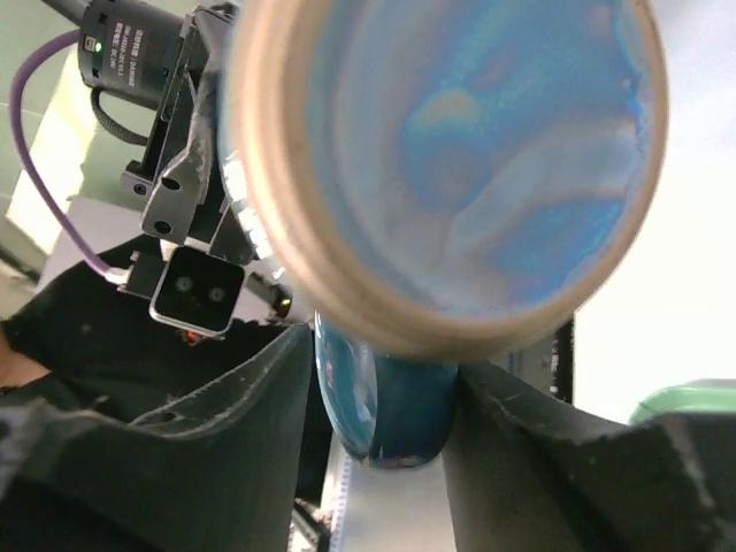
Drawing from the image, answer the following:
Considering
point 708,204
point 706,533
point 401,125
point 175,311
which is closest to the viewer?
point 706,533

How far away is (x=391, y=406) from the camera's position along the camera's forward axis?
3.91 inches

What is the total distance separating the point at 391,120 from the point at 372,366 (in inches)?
2.01

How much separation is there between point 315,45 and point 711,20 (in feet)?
1.466

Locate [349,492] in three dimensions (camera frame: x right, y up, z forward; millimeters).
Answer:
(-43, -381, 796)

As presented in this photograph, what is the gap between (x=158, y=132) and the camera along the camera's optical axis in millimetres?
214

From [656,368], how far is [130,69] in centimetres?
40.0

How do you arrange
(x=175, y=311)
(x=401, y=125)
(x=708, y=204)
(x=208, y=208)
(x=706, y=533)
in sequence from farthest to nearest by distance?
1. (x=708, y=204)
2. (x=175, y=311)
3. (x=208, y=208)
4. (x=401, y=125)
5. (x=706, y=533)

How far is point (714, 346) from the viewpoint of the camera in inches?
11.74

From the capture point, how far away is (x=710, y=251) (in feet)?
1.038

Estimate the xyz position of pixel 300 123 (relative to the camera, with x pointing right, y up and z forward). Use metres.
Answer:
(-0.010, 0.022, 0.065)

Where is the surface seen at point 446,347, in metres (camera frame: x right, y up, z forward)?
(0.013, -0.013, 0.081)

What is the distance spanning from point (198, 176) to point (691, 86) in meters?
0.395

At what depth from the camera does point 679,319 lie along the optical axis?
325 millimetres

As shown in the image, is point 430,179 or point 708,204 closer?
point 430,179

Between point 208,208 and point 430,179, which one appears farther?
point 208,208

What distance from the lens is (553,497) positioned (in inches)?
2.24

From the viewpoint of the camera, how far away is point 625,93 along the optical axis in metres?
0.084

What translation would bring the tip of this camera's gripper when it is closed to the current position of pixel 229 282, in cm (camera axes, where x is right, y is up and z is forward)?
(-8.1, 1.5, 10.7)

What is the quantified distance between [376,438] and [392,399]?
0.010 m

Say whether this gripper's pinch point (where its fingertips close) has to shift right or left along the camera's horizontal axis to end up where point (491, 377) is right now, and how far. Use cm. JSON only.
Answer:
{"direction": "right", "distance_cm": 2.6}

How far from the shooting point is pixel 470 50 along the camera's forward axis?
0.075 metres

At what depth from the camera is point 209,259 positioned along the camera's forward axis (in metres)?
0.254

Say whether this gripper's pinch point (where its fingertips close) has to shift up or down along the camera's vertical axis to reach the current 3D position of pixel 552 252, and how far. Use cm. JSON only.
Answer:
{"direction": "up", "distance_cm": 2.2}

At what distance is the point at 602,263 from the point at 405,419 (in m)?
0.053

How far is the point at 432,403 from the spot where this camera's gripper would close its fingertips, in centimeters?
5.0

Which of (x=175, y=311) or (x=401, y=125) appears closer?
(x=401, y=125)
